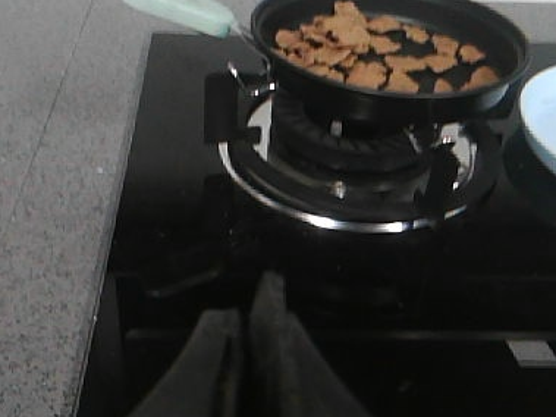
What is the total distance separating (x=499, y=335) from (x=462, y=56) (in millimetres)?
182

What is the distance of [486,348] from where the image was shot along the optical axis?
1.167 ft

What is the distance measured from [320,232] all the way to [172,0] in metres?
0.151

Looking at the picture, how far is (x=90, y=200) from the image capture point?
16.98 inches

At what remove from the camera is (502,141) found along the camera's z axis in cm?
50.1

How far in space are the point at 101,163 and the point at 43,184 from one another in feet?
0.131

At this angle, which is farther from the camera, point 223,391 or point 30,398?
point 30,398

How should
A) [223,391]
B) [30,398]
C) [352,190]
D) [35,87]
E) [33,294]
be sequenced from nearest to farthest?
[223,391], [30,398], [33,294], [352,190], [35,87]

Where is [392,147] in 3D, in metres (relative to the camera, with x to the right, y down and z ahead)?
(0.068, -0.036, 0.429)

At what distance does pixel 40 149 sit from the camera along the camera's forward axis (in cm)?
47.0

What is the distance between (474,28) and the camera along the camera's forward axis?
0.468 meters

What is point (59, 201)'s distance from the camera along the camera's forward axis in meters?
0.428

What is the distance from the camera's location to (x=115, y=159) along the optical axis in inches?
18.30

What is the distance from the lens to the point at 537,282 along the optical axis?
0.394 meters

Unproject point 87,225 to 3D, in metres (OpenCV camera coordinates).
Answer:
(-0.110, 0.010, 0.413)

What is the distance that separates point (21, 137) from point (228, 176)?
0.481 ft

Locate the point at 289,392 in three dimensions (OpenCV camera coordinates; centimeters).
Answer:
(0.1, 2.3, 9.2)

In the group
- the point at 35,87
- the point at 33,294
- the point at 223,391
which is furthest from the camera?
the point at 35,87

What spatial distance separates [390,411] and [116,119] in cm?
28.7

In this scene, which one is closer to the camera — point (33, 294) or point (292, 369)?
point (292, 369)

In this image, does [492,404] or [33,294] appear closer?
[492,404]

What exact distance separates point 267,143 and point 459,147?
129mm

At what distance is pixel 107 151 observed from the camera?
1.547 ft
